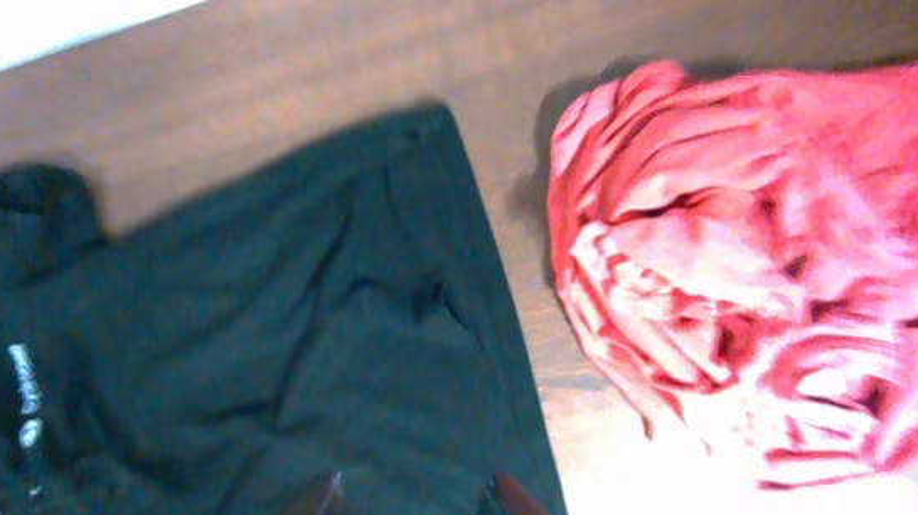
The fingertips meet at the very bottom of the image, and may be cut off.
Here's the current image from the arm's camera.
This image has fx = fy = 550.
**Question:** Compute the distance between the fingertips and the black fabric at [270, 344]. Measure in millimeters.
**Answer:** 390

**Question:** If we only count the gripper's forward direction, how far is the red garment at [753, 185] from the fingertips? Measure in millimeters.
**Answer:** 297

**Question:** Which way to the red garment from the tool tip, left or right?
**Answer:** right

